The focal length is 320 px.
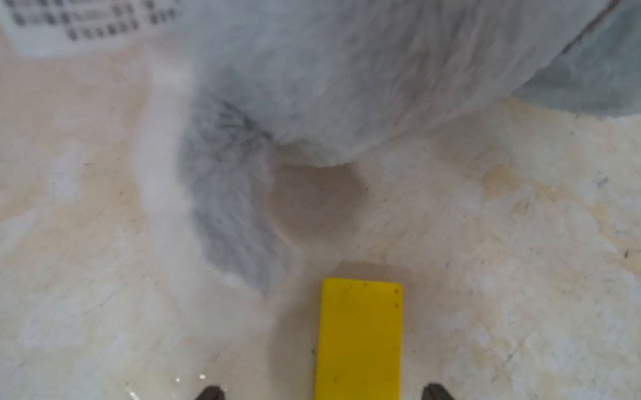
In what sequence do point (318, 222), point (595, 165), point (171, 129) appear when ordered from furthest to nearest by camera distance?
point (595, 165), point (318, 222), point (171, 129)

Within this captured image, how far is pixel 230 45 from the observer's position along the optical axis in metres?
0.063

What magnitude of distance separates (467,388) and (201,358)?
10.9cm

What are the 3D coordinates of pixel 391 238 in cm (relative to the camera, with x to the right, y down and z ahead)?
(3.1, 1.6, 14.2)

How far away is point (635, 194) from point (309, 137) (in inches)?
6.96

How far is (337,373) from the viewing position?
0.375 ft

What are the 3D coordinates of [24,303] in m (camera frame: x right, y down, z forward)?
(-0.112, 0.037, 0.121)

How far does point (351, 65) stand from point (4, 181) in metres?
0.148

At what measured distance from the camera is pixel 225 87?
70 mm

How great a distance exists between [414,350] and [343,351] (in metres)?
0.036

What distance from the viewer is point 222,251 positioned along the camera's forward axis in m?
0.070

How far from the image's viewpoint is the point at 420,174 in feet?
0.494

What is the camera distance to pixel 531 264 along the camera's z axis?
0.146 meters

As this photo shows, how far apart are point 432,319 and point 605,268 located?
88mm

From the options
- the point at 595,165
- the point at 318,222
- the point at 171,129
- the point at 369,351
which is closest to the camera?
the point at 171,129

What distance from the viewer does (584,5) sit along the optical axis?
0.287 ft

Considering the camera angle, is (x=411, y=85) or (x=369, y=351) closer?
(x=411, y=85)

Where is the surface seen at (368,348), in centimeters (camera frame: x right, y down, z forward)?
(1.8, 5.2, 11.7)

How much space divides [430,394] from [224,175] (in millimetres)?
77

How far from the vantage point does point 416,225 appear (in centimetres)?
14.5

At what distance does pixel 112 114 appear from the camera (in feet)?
0.463

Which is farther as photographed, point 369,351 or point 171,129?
point 369,351

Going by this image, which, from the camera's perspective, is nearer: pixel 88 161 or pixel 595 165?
pixel 88 161
